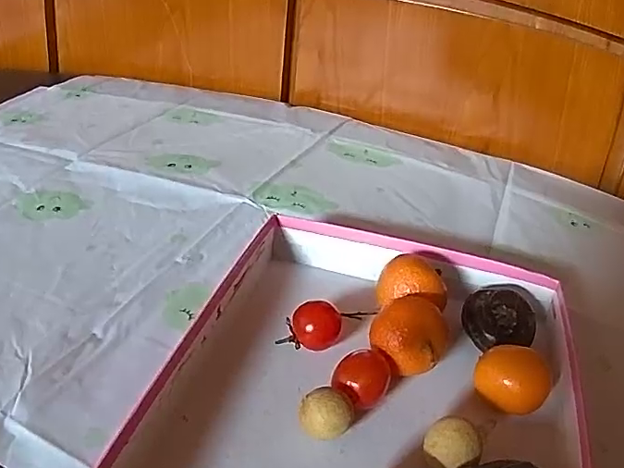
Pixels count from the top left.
If the image were mirrored left to right before planning, on which side, right or left, would the orange seen at (410, 329) appear? Left.
Would the test x < width / 2 evaluate to true for the orange seen at (410, 329)? No.
After a quarter turn to the right, which edge would the dark round fruit seen at (497, 313) be closer to, the bottom or top? Bottom.
